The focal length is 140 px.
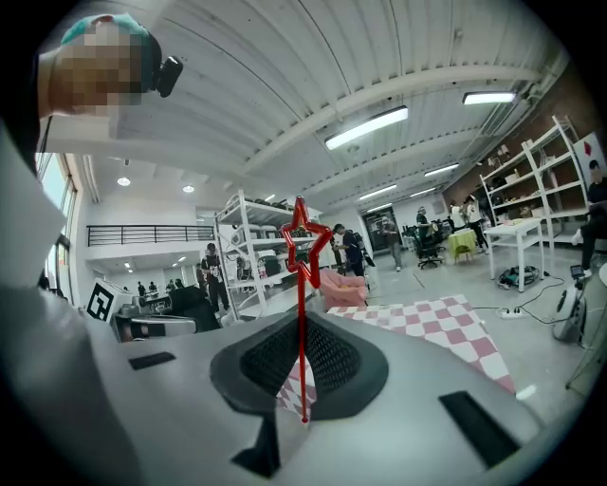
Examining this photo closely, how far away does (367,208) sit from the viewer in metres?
5.30

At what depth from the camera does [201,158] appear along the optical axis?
1698 millimetres

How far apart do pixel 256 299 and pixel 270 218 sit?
49.25 inches

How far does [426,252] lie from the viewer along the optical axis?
3159mm

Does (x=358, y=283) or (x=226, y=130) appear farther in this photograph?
(x=358, y=283)

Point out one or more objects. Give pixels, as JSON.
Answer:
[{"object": "star stick", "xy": [302, 294]}]

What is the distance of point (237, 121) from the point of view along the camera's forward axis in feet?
4.63

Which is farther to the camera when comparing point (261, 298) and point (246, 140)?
point (246, 140)

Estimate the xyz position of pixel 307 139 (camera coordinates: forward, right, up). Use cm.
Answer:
(203.6, 8.1, 166.6)

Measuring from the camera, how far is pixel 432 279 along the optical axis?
2.28m

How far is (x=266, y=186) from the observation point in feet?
9.47

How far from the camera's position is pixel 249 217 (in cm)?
190.9

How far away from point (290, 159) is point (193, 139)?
1.69m

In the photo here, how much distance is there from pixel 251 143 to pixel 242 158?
1.252 feet

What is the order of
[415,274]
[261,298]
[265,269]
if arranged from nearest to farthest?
[261,298] < [265,269] < [415,274]

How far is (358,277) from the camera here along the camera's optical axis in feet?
7.41

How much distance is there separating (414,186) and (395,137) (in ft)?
11.14

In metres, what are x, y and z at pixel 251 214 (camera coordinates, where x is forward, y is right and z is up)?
(1.775, -0.660, 0.355)
